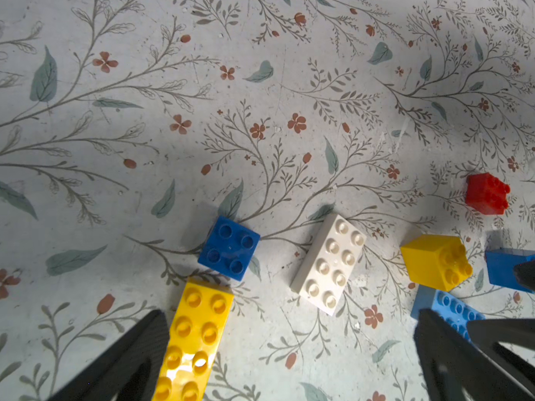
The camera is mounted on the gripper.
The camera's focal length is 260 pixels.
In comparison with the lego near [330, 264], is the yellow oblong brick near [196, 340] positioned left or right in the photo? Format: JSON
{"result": "left"}

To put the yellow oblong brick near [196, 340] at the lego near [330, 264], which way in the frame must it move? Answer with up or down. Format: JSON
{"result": "up"}

